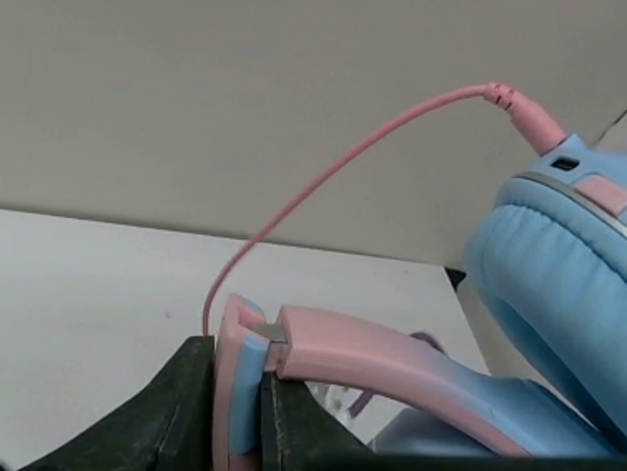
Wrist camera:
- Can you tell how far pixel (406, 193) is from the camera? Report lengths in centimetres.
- 99 cm
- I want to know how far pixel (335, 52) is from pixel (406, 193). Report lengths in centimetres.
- 30 cm
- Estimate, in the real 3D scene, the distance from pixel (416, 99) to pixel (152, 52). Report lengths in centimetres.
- 33 cm
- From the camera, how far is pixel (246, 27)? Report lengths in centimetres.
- 69 cm
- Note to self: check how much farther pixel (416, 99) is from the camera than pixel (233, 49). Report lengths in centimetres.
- 12 cm
